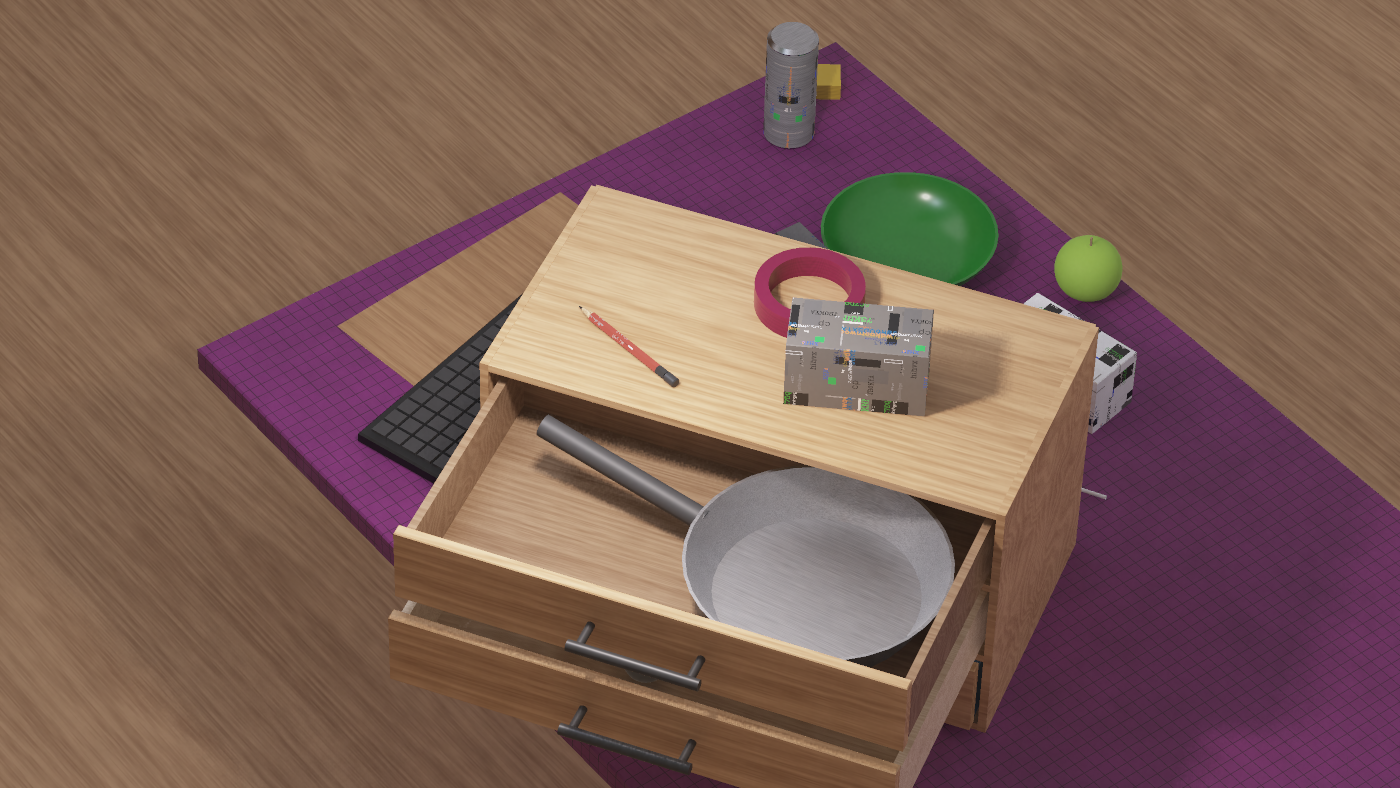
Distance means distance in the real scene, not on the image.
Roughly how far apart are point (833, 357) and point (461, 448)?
34.2 centimetres

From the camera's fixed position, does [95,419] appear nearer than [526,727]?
No

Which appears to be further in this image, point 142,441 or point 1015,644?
point 142,441

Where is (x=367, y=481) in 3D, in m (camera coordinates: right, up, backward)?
(-0.320, -0.084, -4.579)

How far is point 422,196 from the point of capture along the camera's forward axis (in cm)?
582.9

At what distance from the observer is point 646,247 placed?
4408 mm

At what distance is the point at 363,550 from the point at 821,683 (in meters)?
1.41

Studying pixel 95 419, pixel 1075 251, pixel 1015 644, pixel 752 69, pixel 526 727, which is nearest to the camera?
pixel 1015 644

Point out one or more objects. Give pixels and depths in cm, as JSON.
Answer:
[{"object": "bowl", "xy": [913, 226], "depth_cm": 485.3}, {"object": "pencil", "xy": [631, 348], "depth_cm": 429.8}]

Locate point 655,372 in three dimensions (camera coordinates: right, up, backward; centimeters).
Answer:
(-4.0, 1.9, -428.1)

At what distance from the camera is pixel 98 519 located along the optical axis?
5.42 metres

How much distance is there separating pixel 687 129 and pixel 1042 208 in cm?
97.6

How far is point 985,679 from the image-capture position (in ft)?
14.15

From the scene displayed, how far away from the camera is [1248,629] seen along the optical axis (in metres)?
4.46

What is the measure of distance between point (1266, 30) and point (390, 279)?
5.587 ft

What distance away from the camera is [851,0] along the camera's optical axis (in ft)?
20.07

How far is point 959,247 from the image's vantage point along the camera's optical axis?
15.835 feet

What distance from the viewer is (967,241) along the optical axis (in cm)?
482.5
